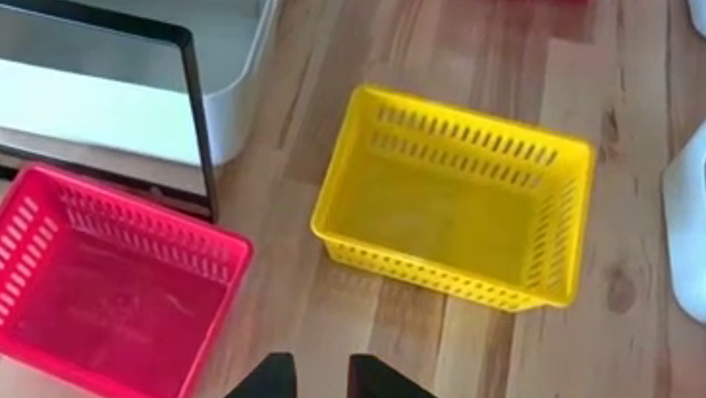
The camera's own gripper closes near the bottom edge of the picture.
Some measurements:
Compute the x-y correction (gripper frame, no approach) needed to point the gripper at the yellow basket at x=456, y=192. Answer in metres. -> 0.115 metres right, 0.038 metres down
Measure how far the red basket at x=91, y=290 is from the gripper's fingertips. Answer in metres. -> 0.327 metres
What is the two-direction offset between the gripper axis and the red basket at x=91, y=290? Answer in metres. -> 0.131 metres left, 0.093 metres down
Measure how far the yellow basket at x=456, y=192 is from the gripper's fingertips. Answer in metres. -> 0.353 metres
